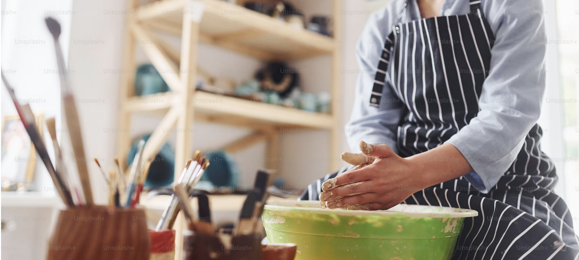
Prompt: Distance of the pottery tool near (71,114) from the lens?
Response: 24.2 inches

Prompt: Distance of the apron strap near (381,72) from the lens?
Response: 49.0 inches

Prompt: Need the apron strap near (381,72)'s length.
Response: 7.2 inches

